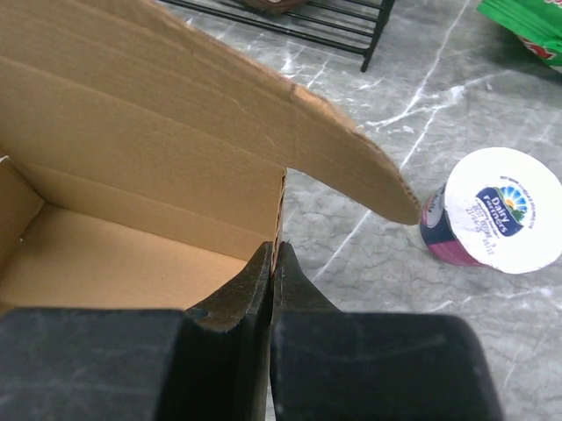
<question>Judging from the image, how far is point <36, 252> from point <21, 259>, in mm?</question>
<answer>10 mm</answer>
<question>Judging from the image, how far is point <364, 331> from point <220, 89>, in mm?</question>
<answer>84 mm</answer>
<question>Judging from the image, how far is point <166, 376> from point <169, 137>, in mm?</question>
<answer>111 mm</answer>
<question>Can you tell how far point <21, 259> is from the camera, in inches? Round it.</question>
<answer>9 in</answer>
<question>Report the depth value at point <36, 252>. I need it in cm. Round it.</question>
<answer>23 cm</answer>
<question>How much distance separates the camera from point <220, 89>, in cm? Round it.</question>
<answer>10 cm</answer>
